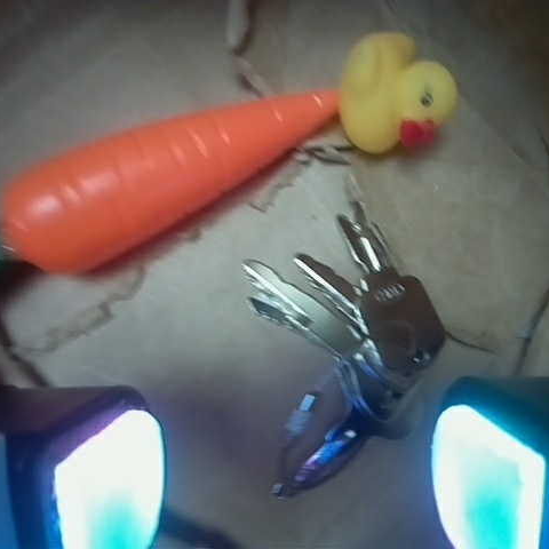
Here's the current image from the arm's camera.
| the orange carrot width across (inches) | 1.0 |
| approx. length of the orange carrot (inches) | 3.7 |
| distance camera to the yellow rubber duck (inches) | 3.7 |
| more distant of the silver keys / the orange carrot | silver keys |
